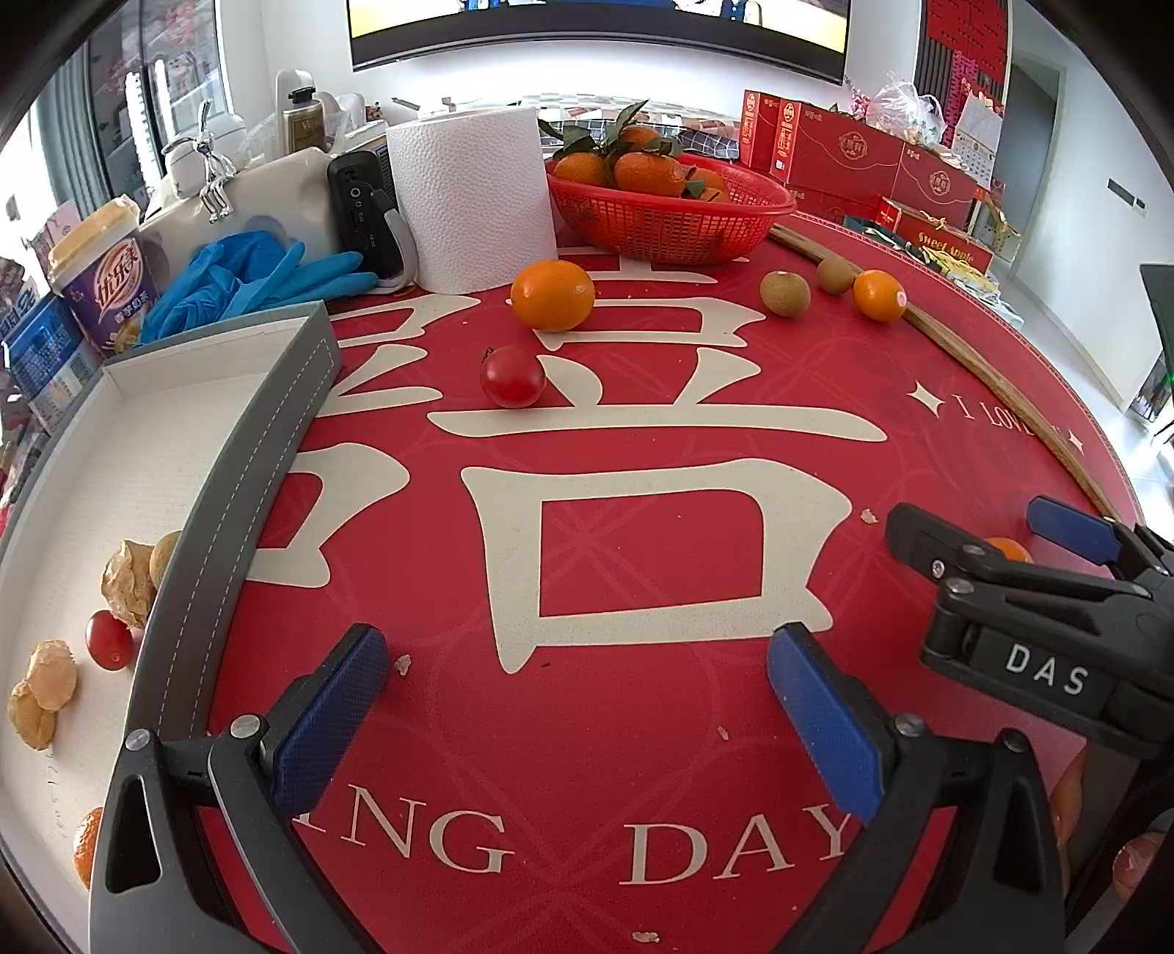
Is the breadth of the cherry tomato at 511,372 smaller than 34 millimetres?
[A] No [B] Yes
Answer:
[B]
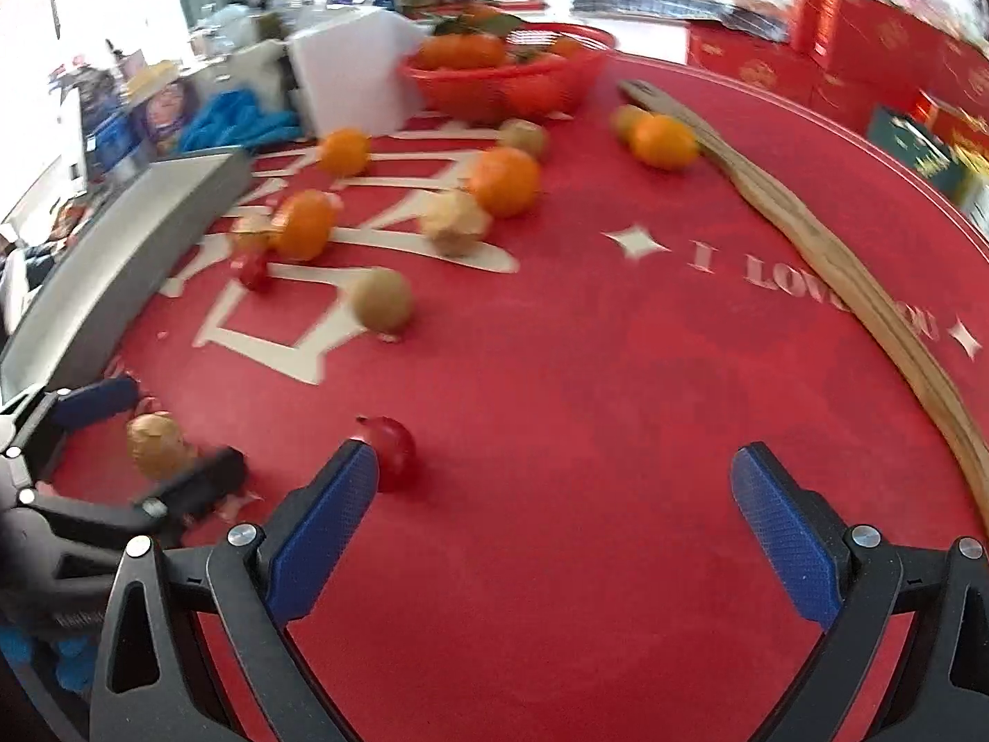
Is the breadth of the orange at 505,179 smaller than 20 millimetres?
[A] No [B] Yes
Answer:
[A]
